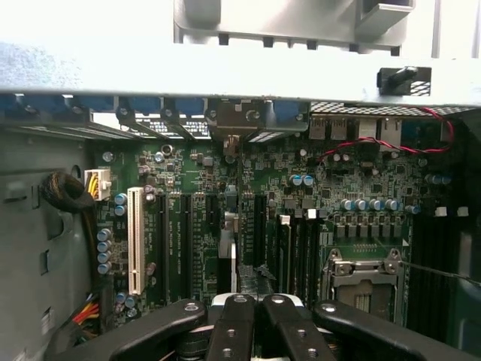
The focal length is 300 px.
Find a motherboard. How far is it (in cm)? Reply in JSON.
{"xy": [286, 216], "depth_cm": 23.7}
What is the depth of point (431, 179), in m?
0.257
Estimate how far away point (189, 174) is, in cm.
24.7
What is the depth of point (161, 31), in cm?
25.2
